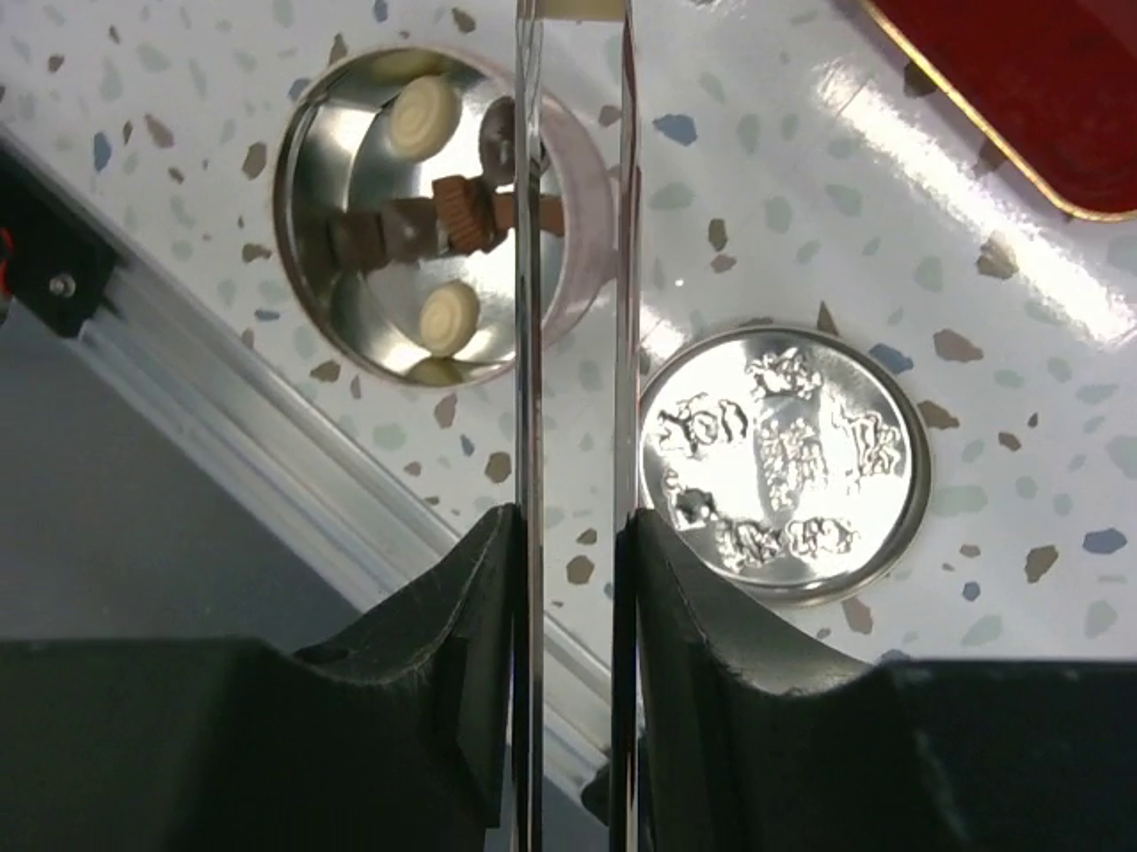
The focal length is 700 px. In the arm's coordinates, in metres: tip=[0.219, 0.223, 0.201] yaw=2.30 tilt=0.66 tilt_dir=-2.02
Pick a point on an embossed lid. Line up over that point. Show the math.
Embossed lid: pixel (787, 462)
Going straight down, the gripper lands at: (696, 369)
Error right in the image ≈ 0.044 m
Error up in the image ≈ -0.042 m
Image right, in the arm's axes = (cos(yaw), sin(yaw)) = (cos(2.30), sin(2.30)) = (-0.666, 0.746)
Image up, in the arm's axes = (-sin(yaw), cos(yaw)) = (-0.746, -0.666)
Move = error right × image right + error up × image up = 0.044 × (-0.666, 0.746) + (-0.042) × (-0.746, -0.666) = (0.002, 0.061) m
Target = tip + move = (0.219, 0.223) + (0.002, 0.061) = (0.221, 0.284) m
Length of the move = √(0.002² + 0.061²) = 0.061 m
Lined up before moving (within 0.02 m)? 0.061 ≥ 0.02, so no
